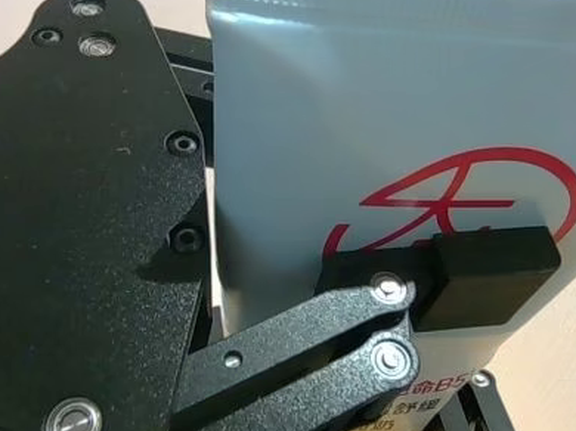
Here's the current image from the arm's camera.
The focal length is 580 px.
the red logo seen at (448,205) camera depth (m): 0.085
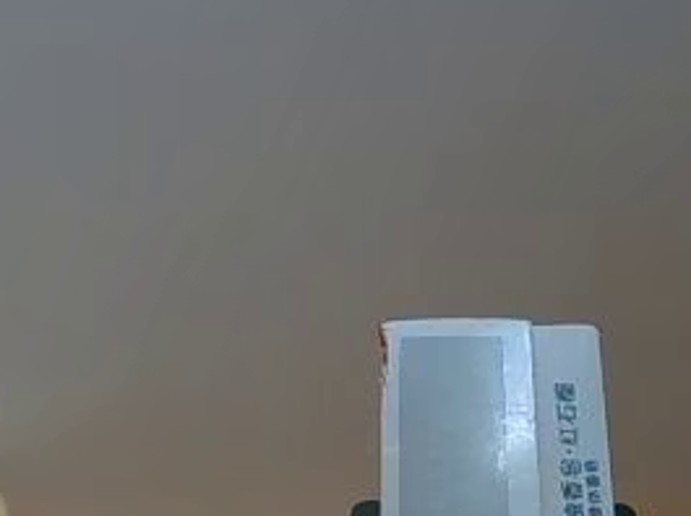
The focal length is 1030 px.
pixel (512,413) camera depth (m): 0.150
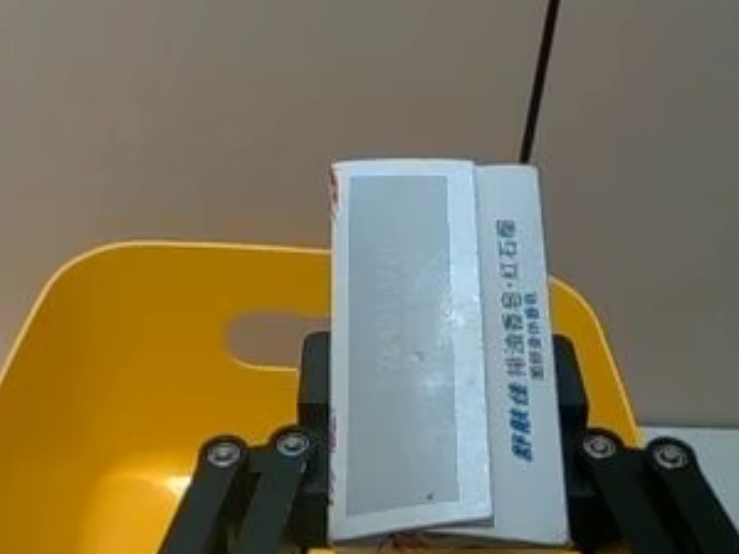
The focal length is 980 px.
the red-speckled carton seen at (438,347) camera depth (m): 0.149
